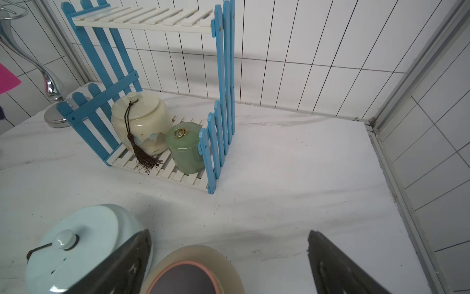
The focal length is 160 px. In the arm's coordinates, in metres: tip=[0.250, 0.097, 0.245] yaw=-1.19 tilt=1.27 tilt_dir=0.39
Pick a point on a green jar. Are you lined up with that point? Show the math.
Green jar: at (183, 134)
Spot straight below the gripper: (230, 282)
Gap right in the picture ≈ -0.097 m
Gap up in the picture ≈ 0.225 m
Picture right, in the arm's axes = (cos(yaw), sin(yaw)) = (cos(-1.19), sin(-1.19)) = (0.372, -0.928)
Picture up, in the arm's axes = (-sin(yaw), cos(yaw)) = (0.928, 0.372)
Move = gap right × picture right + gap up × picture up = -0.097 × (0.372, -0.928) + 0.225 × (0.928, 0.372) = (0.173, 0.174) m
New position = tip + move = (0.250, 0.097) + (0.173, 0.174) = (0.423, 0.271) m
Length of the move = √(0.173² + 0.174²) = 0.245 m
Lined up (within 0.02 m)? 0.245 ≥ 0.02, so no
